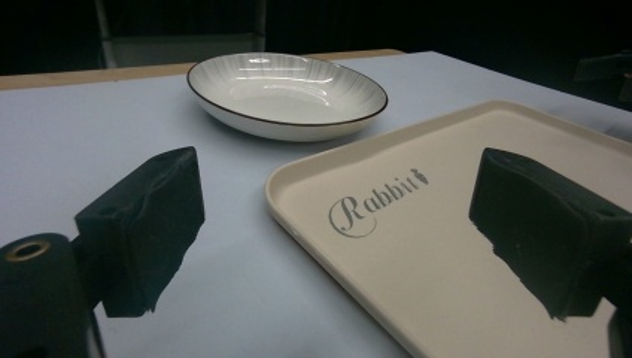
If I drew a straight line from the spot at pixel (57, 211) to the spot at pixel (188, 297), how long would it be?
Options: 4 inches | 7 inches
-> 4 inches
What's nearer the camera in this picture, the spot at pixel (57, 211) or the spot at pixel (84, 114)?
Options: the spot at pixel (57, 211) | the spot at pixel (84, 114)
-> the spot at pixel (57, 211)
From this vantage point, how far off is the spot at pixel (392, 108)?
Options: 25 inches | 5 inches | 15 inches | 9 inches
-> 15 inches
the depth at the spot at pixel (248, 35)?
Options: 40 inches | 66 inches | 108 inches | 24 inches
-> 66 inches
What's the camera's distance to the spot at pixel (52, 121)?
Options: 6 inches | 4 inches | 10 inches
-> 10 inches
